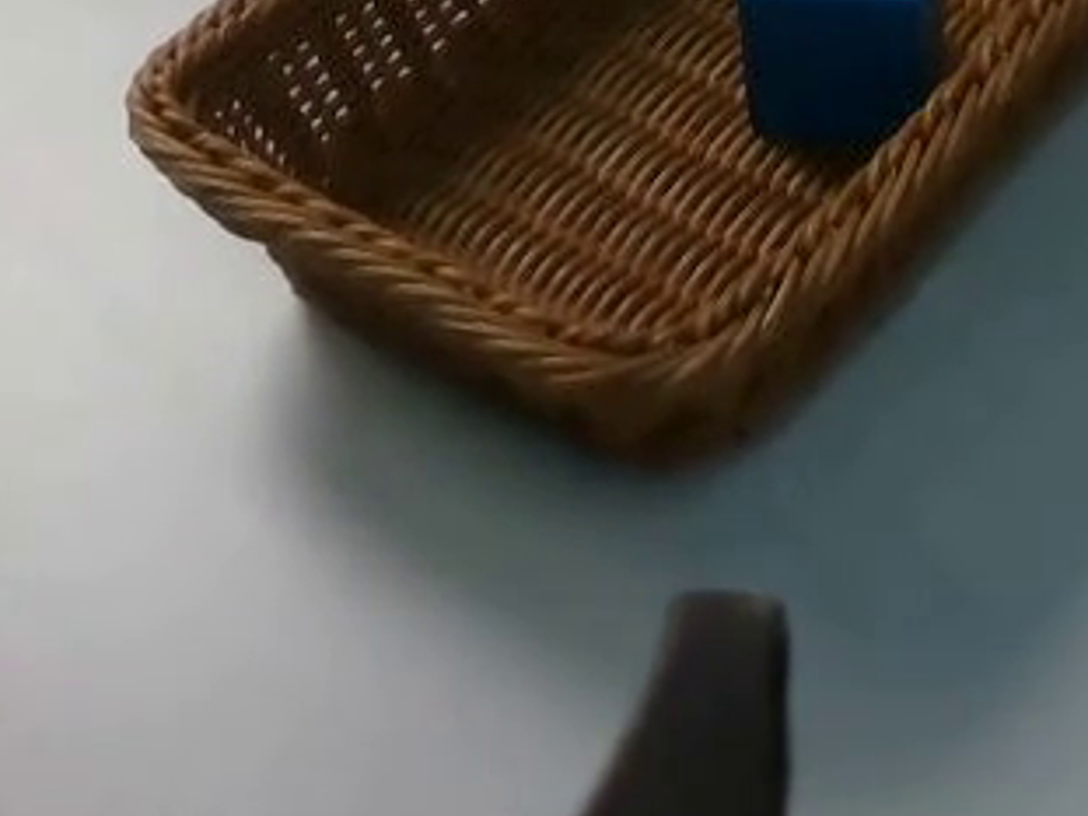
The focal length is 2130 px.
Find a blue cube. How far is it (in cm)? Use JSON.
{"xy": [844, 5], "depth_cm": 56.6}
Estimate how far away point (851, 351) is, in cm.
55.2
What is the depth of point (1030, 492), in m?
0.515
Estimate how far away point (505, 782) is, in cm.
46.5
